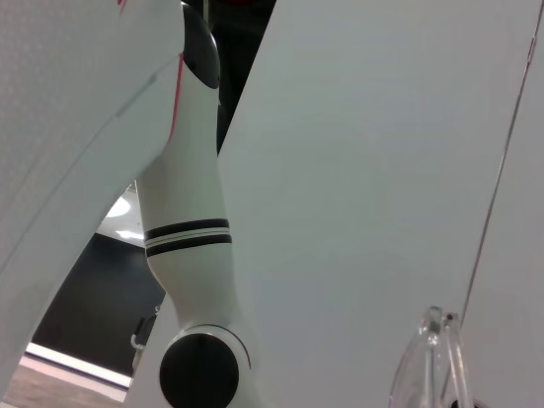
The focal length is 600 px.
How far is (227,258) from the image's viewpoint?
1.429 ft

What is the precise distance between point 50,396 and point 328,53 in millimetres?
2335

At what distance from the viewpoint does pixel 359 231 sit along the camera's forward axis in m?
0.68

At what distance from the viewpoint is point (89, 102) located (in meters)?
0.24

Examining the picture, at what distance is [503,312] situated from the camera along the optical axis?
64.3cm

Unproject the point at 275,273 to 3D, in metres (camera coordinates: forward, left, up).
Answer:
(0.668, -0.004, -0.077)

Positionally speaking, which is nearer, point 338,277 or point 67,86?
point 67,86

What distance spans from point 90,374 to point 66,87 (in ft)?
9.34

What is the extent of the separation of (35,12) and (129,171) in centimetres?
13.4

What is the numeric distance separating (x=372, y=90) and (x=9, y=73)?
1.916ft

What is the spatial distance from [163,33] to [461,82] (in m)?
0.51

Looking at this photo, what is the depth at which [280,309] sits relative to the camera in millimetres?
656

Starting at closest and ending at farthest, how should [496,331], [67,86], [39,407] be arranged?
1. [67,86]
2. [496,331]
3. [39,407]

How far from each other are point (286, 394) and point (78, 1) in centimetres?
50.6

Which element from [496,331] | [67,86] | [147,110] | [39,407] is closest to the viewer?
[67,86]

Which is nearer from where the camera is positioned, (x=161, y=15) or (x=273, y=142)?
(x=161, y=15)

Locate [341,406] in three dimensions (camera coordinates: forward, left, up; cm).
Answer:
(62.5, -7.2, -21.0)

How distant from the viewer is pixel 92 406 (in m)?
2.63

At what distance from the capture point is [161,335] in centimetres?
64.2

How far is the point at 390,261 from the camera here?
66.5cm

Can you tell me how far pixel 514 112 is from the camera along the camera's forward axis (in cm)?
71.0

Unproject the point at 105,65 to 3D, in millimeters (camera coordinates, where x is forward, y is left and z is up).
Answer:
(248, 69, 57)

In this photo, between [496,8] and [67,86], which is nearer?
[67,86]
